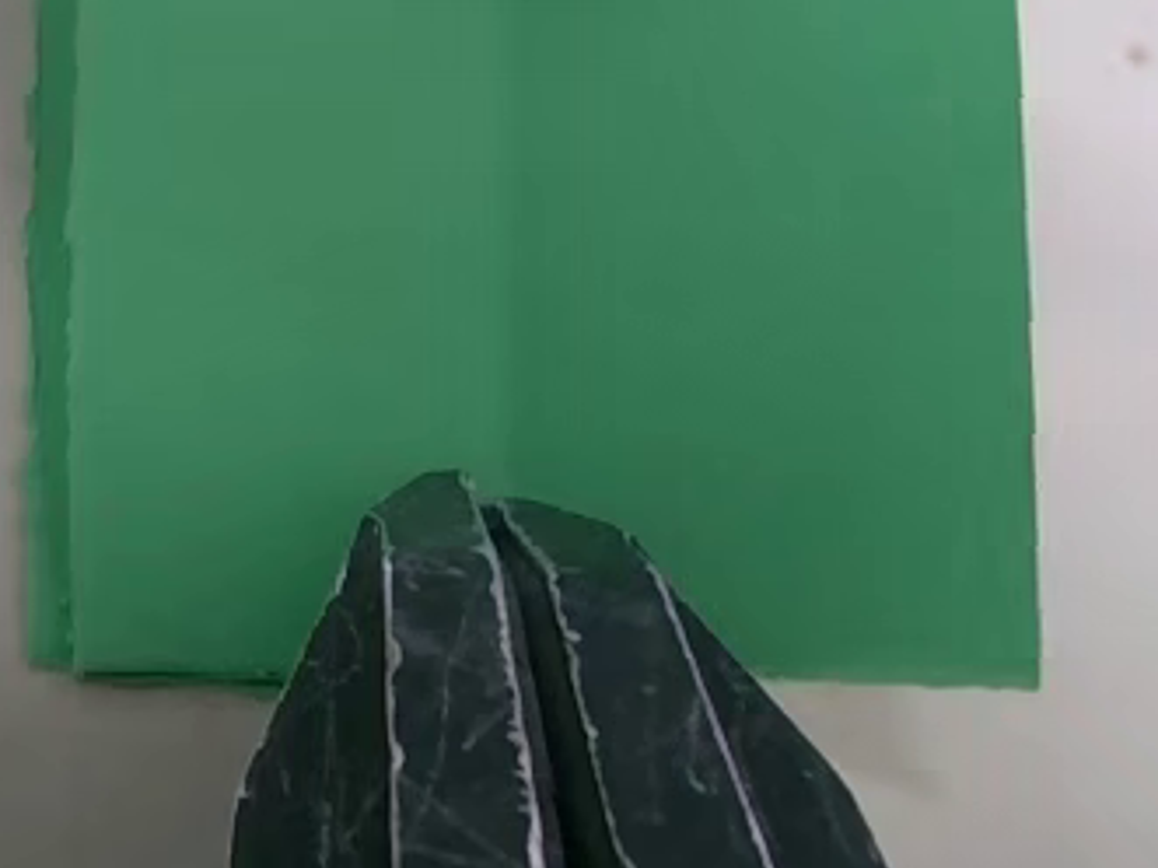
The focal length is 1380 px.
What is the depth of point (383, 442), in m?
0.10
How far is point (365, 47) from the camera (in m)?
0.11
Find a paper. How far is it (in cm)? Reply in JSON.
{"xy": [544, 71], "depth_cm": 11.4}
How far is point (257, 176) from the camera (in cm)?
10.2
